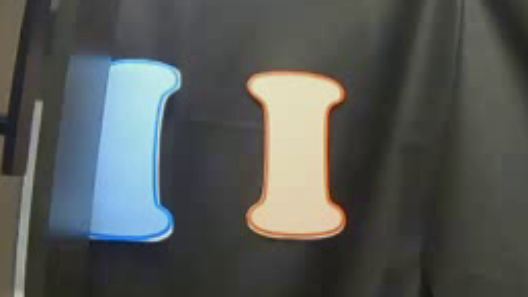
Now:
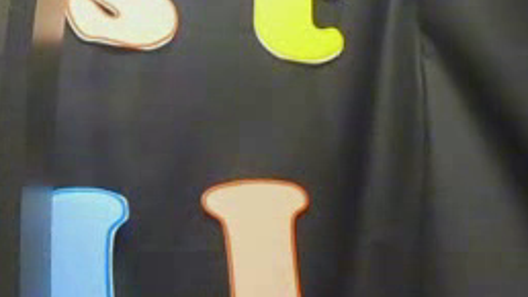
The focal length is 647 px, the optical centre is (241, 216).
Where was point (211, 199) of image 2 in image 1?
[256, 84]
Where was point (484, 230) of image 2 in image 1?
[500, 136]
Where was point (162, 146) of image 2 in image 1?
[217, 38]
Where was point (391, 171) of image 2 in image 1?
[425, 82]
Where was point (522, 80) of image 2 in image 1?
out of view
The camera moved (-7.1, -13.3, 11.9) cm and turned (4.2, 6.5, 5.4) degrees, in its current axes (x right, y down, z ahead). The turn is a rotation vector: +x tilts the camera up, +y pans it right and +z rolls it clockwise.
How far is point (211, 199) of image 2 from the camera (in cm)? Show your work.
Same point in image 1: (256, 84)
Lens distortion: too large to triangulate
Depth ~ 94.9 cm
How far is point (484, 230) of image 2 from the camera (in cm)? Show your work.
Same point in image 1: (500, 136)
Lens distortion: too large to triangulate
Depth ~ 94.3 cm
